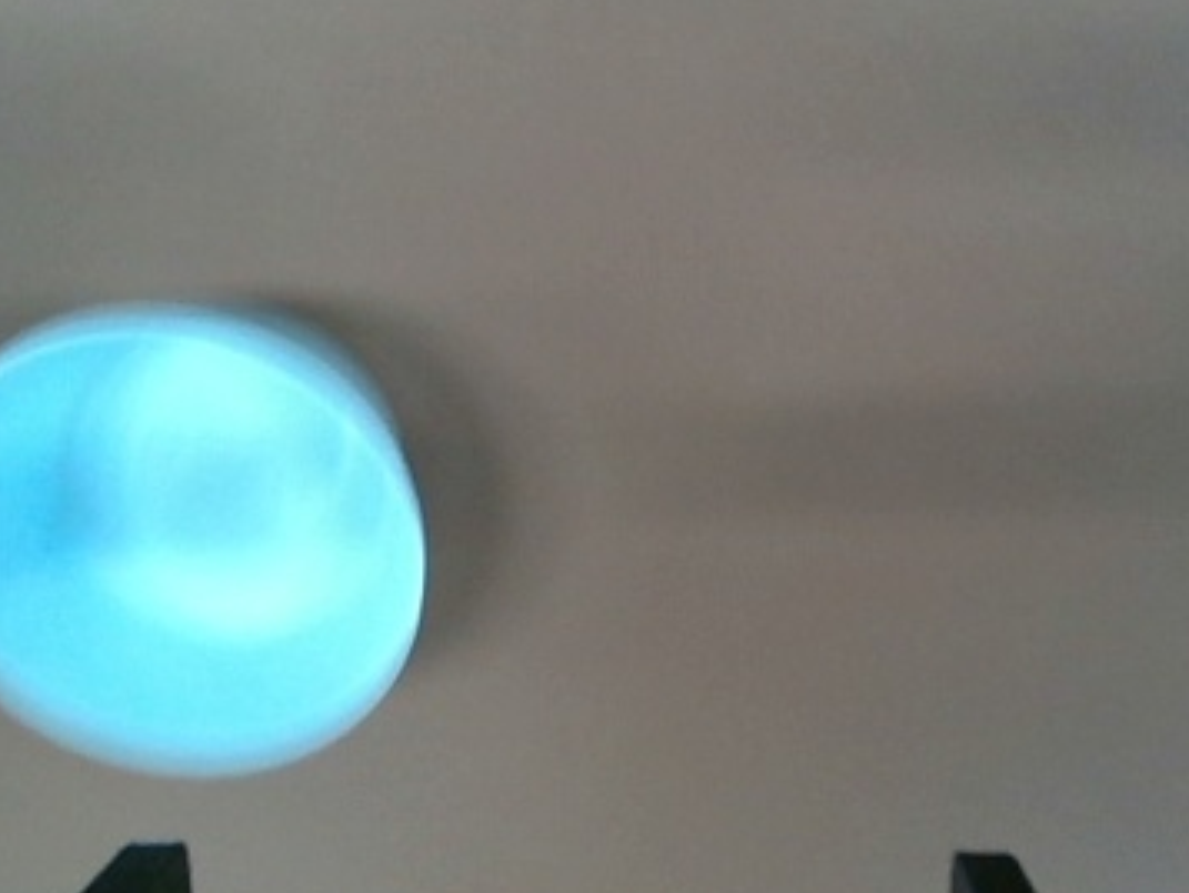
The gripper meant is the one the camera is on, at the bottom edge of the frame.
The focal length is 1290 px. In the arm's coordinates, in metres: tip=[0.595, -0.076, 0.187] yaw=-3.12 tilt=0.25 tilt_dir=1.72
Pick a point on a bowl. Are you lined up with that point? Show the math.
Bowl: pixel (168, 534)
Going straight down, the gripper lands at: (595, 381)
Error right in the image ≈ -0.117 m
Error up in the image ≈ -0.042 m
Image right, in the arm's axes = (cos(yaw), sin(yaw)) = (cos(-3.12), sin(-3.12)) = (-1.000, -0.022)
Image up, in the arm's axes = (-sin(yaw), cos(yaw)) = (0.022, -1.000)
Move = error right · image right + error up · image up = -0.117 · (-1.000, -0.022) + (-0.042) · (0.022, -1.000) = (0.116, 0.045) m
Goal = tip + move = (0.595, -0.076) + (0.116, 0.045) = (0.711, -0.031) m
Distance to move = √(0.116² + 0.045²) = 0.124 m
Lined up (within 0.02 m)? 0.124 ≥ 0.02, so no
